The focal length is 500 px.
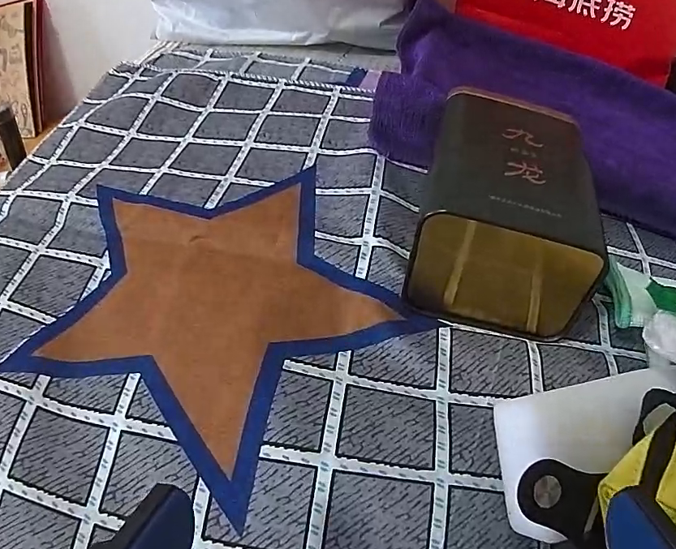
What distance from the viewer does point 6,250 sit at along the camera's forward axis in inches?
9.07

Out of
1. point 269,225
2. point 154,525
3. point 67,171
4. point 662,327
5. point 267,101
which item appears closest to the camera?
point 154,525

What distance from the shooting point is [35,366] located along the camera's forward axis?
19.1 centimetres

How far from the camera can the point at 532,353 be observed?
0.215 metres

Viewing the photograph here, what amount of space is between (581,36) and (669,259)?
0.256 m

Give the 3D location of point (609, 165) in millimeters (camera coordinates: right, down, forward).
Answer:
(164, -73, 272)

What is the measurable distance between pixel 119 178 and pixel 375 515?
0.235m

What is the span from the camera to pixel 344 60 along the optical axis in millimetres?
402

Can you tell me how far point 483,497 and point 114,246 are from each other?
8.28 inches

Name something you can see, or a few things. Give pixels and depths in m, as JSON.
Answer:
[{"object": "dark tin", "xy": [506, 205], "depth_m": 0.190}, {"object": "brown star", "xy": [215, 302], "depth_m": 0.222}, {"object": "worktop", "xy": [329, 448], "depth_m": 0.178}]

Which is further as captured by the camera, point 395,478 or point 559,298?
point 559,298

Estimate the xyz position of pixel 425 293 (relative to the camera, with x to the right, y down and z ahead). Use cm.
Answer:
(3.9, 0.8, 22.0)

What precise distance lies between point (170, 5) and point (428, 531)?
467 mm

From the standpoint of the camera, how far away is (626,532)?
85 millimetres

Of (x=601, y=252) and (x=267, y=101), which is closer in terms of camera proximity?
(x=601, y=252)

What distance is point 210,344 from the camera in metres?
0.208

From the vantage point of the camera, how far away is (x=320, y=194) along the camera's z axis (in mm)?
279

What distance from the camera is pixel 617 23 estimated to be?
378mm
